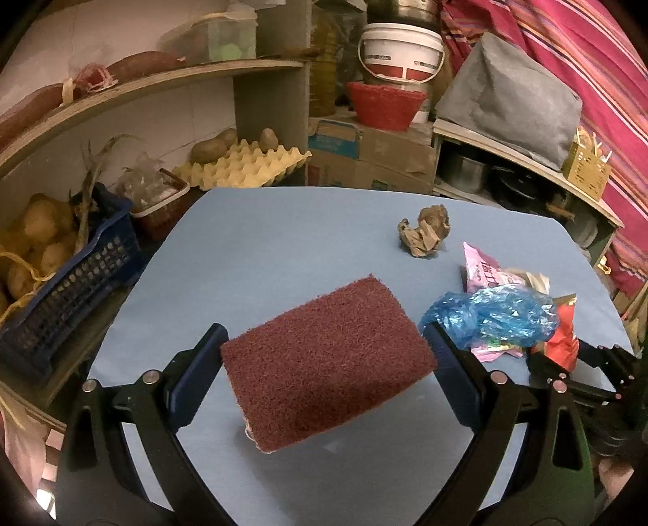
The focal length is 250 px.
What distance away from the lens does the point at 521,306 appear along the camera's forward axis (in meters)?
0.150

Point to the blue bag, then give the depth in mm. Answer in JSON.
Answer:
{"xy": [494, 316], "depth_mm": 159}

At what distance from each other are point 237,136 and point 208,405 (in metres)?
0.811

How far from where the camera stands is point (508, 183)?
24.77 inches

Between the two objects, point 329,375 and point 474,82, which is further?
point 474,82

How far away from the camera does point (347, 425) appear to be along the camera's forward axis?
0.488 feet

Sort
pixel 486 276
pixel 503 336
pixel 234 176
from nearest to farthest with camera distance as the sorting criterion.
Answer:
1. pixel 503 336
2. pixel 486 276
3. pixel 234 176

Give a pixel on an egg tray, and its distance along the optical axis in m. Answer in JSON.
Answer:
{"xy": [243, 166], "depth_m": 0.579}

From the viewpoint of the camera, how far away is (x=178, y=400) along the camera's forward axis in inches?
2.40

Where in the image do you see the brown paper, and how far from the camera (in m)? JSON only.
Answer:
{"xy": [425, 237], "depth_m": 0.261}

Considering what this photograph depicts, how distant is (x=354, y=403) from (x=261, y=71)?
30.05 inches

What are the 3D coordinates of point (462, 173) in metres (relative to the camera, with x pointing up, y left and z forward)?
(0.280, -0.460, 0.707)

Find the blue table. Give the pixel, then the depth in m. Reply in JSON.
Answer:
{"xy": [263, 251], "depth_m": 0.281}

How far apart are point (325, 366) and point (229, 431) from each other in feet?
0.387

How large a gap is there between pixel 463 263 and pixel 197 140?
0.721 metres

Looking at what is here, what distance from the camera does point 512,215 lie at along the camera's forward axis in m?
0.357

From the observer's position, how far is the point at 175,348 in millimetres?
186

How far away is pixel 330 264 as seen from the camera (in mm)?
267

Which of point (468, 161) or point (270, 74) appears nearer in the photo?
point (270, 74)

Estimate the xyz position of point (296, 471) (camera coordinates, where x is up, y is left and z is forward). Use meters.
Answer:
(-0.144, 0.019, 0.122)

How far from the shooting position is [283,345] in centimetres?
10.0
